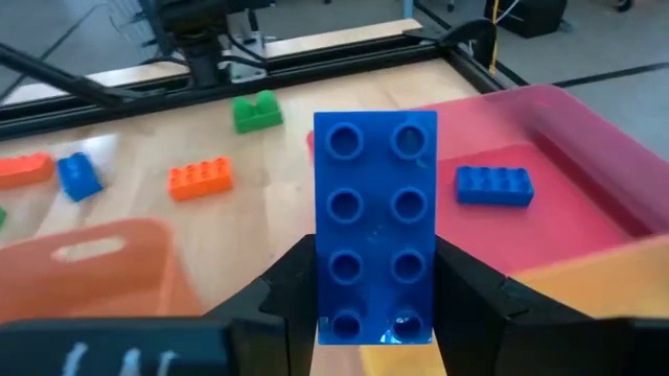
1. If a sideways scanning beam hits the orange block at column 201, row 179 after the blue studded block at column 79, row 183, is it travelling toward the left or right? Format: JSON
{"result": "right"}
2. With x growing to the right, is centre_x minus the blue studded block at column 79, row 183's x greater than zero? Format: JSON
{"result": "yes"}
